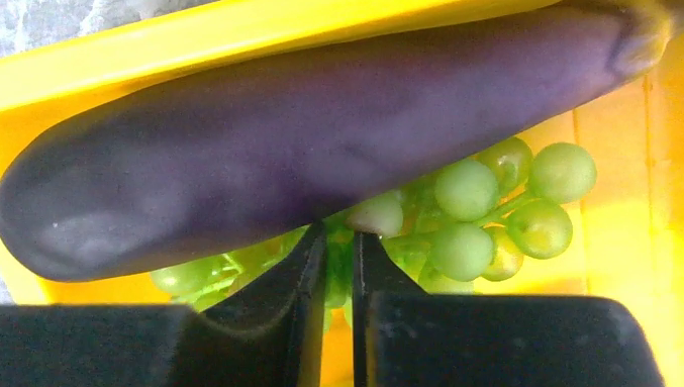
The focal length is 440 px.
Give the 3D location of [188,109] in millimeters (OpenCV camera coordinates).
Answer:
(-37, -21, 108)

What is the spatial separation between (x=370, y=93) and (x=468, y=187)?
0.140 feet

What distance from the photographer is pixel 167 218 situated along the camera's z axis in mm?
108

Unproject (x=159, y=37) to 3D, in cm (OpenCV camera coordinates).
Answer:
(-4.1, -3.5, 9.9)

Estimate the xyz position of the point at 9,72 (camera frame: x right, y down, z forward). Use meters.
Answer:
(-0.079, -0.029, 0.106)

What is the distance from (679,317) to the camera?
0.557 feet

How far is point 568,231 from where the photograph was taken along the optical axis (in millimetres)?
136

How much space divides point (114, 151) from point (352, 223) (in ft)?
0.218

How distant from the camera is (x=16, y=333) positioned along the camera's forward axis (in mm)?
34

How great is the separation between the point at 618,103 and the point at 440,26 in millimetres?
77

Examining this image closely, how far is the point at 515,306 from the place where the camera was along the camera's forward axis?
0.110 ft

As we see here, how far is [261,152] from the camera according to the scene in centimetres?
10.9

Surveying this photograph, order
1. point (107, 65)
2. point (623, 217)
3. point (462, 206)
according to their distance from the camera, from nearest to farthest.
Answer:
point (107, 65)
point (462, 206)
point (623, 217)

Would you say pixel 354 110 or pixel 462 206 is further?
pixel 462 206

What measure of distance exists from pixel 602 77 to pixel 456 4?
2.09 inches

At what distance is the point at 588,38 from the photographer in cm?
11.2

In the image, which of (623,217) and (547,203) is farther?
(623,217)

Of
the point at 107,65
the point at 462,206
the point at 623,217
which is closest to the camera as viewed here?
the point at 107,65

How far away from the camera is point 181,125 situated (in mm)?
107

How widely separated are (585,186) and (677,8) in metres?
0.056

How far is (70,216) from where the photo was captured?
105mm

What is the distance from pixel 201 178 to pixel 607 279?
6.16 inches

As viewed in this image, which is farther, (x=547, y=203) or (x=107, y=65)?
(x=547, y=203)
